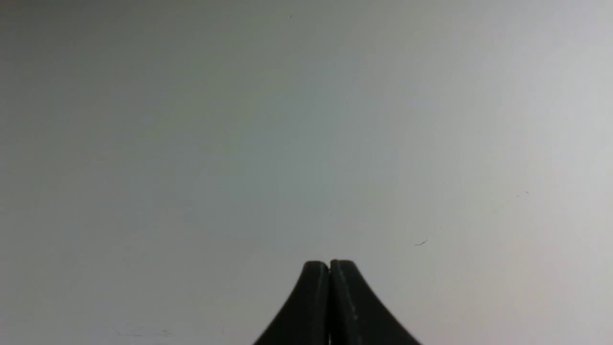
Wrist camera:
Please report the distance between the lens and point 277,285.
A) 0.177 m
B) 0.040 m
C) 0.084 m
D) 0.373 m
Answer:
D
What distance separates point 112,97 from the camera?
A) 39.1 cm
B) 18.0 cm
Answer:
A
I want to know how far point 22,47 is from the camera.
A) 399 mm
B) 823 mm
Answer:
A
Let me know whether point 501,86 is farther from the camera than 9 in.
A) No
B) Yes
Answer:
B
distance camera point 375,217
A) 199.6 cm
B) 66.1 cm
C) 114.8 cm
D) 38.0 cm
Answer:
D
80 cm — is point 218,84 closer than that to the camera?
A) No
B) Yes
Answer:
B
